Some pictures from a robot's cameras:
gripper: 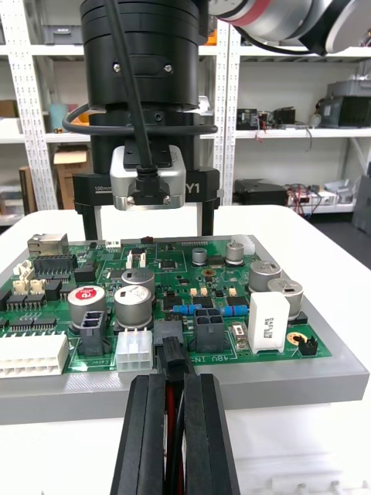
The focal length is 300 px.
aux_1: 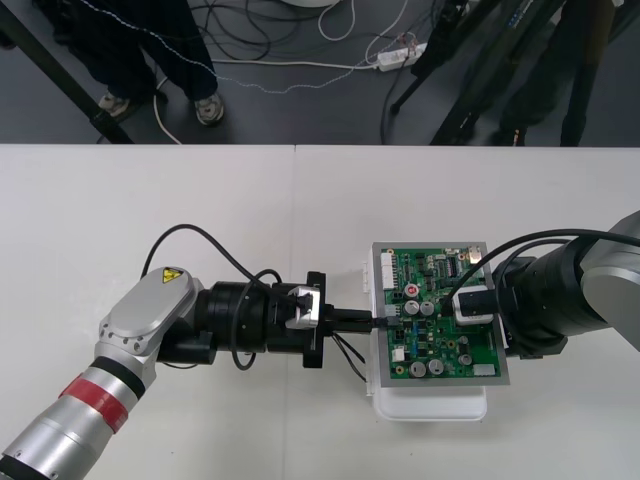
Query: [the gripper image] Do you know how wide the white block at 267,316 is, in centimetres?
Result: 1.7
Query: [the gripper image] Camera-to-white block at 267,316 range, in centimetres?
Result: 13.1
